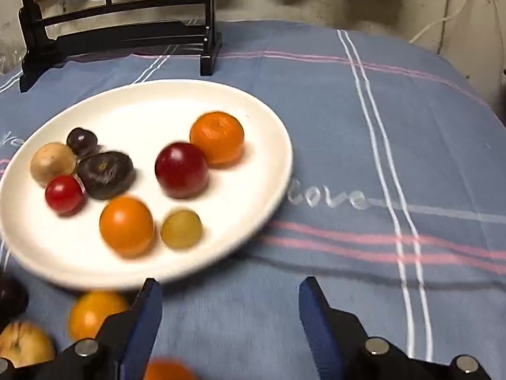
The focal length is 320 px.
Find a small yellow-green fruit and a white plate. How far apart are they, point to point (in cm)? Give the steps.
Small yellow-green fruit: at (181, 229), depth ~ 20.5 cm
White plate: at (154, 99), depth ~ 33.3 cm
Gap in the image plane ~ 14.2 cm
Depth gap = 33.3 - 20.5 = 12.8 cm
Distance = sqrt(gap in the image plane**2 + depth gap**2) = sqrt(14.2**2 + 12.8**2) = 19.1 cm
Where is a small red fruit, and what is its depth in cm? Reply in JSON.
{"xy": [64, 194], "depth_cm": 22.5}
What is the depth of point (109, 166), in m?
0.244
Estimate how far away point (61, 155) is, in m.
0.253
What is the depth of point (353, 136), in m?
0.297
